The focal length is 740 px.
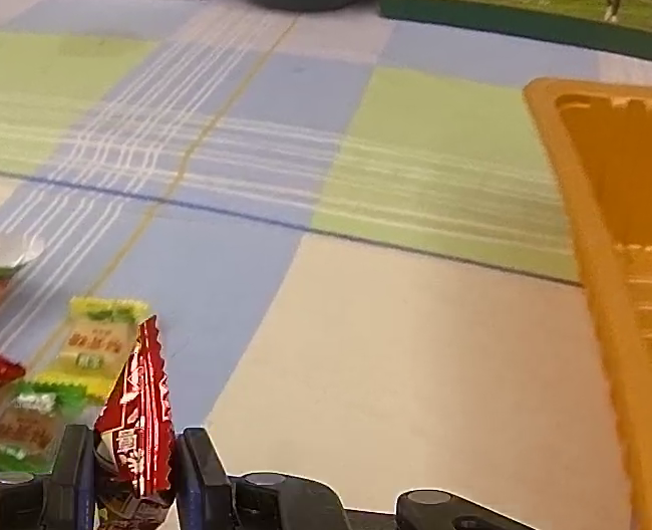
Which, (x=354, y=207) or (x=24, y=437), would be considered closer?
(x=24, y=437)

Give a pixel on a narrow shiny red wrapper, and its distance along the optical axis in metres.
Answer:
(137, 426), 0.119 metres

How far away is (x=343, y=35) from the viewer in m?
0.510

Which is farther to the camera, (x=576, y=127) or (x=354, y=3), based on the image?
(x=354, y=3)

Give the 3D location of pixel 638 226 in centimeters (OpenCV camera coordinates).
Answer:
(14.3, -1.7, 32.1)

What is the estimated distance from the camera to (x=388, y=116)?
1.370 ft

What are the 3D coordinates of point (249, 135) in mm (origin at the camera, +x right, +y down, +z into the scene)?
(-40, -69, 396)

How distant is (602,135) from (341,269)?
0.416ft

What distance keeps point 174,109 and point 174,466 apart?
330 millimetres

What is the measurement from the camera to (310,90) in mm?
442

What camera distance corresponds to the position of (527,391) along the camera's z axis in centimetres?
26.6

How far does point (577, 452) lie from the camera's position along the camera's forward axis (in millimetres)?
245

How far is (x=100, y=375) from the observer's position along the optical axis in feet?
0.831

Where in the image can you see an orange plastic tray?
[639,175]

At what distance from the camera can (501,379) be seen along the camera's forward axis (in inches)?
10.65

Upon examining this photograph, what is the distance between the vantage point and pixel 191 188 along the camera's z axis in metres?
0.358

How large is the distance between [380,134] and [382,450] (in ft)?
0.669

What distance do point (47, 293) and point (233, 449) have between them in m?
0.112

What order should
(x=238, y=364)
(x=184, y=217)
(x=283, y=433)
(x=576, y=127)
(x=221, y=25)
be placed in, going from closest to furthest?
(x=283, y=433) < (x=238, y=364) < (x=576, y=127) < (x=184, y=217) < (x=221, y=25)
